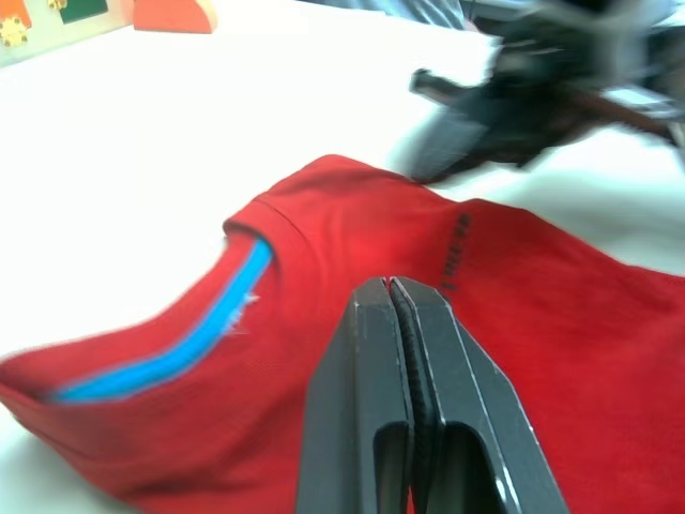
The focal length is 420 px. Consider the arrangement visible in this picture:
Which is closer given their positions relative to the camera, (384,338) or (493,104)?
(384,338)

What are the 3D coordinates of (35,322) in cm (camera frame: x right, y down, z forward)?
(-12.3, 2.7, 16.7)

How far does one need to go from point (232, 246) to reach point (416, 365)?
0.518 feet

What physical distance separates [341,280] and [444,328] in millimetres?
112

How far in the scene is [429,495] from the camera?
0.208 ft

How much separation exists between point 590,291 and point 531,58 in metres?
0.11

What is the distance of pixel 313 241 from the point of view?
20.0 cm

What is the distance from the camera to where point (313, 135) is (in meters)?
0.32

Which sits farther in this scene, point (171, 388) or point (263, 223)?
point (263, 223)

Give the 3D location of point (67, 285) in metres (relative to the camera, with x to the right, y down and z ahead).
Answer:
(-0.123, 0.013, 0.187)

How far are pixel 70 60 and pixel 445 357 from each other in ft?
1.77

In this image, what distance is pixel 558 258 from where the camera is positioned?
0.20 meters

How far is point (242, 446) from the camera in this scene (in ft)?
0.39

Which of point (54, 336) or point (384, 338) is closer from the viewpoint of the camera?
point (384, 338)

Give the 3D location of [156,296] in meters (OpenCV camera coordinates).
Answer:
(-0.080, 0.017, 0.183)

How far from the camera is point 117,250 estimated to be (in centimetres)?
20.8

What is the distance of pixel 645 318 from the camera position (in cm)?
18.1

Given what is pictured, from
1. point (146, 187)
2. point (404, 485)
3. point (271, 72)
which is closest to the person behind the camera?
point (404, 485)

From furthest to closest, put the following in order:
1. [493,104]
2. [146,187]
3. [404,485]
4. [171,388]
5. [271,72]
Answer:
1. [271,72]
2. [146,187]
3. [493,104]
4. [171,388]
5. [404,485]

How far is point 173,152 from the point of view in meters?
0.29

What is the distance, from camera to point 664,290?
0.19 meters

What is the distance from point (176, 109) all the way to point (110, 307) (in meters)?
0.23

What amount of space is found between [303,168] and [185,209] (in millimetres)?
73
